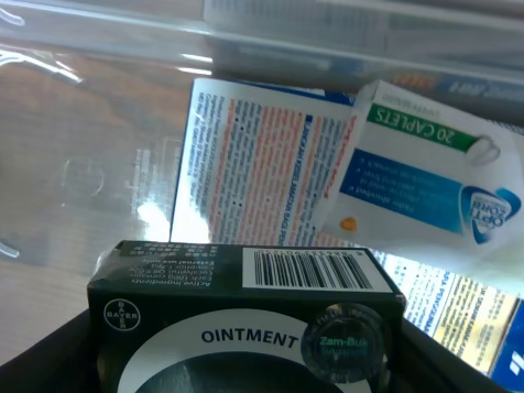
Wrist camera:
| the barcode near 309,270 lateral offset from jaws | 0.015 m to the right |
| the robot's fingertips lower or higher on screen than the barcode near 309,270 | lower |
